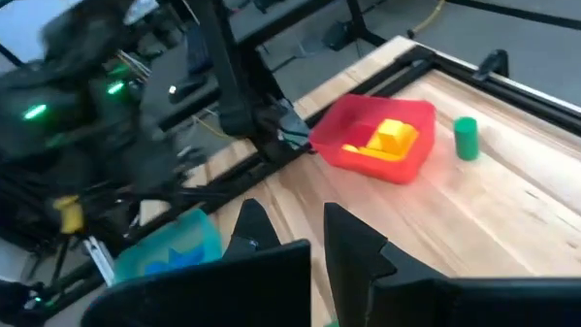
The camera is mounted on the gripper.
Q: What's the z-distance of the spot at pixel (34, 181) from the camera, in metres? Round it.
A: 0.50 m
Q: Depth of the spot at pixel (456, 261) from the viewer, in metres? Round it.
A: 0.38 m
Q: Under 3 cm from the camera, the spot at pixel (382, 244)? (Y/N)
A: N
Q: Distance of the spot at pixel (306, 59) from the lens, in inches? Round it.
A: 107 in
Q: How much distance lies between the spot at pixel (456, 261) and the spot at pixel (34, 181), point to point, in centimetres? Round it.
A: 62 cm
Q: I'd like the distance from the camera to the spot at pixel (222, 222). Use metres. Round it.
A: 0.62 m
